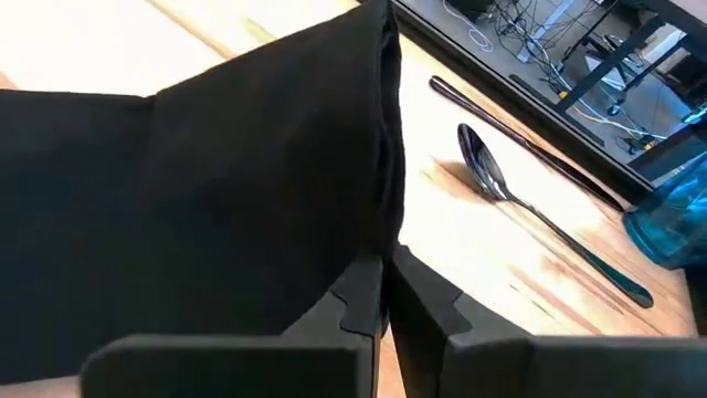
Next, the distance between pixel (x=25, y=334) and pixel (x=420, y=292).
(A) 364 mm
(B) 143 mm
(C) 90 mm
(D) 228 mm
B
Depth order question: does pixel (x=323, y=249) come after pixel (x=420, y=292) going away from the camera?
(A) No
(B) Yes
B
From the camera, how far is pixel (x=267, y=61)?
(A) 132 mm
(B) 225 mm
A
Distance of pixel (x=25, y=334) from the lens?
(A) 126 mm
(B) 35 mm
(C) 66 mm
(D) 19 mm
A
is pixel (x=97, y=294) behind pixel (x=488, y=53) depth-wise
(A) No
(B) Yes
A
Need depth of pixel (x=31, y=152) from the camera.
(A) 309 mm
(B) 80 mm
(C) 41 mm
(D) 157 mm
D
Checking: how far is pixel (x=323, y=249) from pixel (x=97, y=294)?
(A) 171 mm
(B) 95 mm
B
